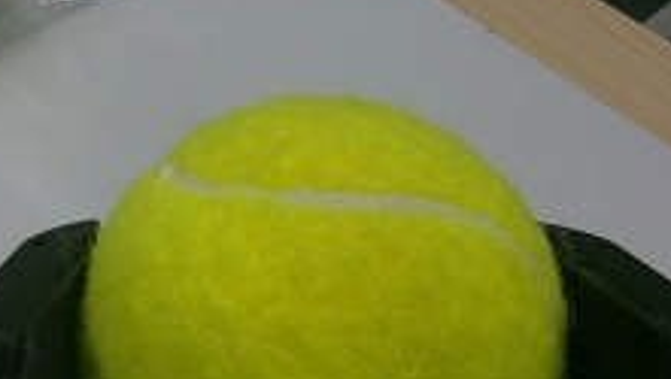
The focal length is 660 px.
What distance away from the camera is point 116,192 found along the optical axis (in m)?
0.25

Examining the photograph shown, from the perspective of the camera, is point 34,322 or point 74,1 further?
point 74,1

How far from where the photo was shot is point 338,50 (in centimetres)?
31.2

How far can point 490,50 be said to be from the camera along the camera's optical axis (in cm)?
32.8

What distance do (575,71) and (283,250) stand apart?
1.048 feet

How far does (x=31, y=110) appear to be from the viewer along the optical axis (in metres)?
0.26

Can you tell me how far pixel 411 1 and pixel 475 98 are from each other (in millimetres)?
67

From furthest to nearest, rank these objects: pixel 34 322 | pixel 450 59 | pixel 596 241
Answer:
pixel 450 59 > pixel 596 241 > pixel 34 322

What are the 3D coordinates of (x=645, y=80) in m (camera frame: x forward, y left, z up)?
(0.361, -0.157, 0.055)

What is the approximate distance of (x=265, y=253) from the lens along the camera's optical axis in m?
0.07

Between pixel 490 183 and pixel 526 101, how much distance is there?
241 millimetres

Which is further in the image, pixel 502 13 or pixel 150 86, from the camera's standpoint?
pixel 502 13

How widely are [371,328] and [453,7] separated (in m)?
0.30

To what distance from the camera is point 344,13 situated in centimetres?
32.8

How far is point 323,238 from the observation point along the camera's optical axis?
0.07 metres

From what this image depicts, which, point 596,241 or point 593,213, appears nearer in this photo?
point 596,241

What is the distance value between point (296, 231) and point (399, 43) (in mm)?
261

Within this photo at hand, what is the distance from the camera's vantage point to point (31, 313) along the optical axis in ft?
0.22

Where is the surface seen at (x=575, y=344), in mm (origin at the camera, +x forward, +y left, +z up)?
(89, -31, -20)

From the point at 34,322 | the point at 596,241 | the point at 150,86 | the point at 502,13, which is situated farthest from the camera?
the point at 502,13

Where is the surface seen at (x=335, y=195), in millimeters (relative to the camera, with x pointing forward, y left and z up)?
(75, 0, -1)

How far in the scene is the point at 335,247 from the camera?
0.07 m

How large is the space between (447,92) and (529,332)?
0.24m
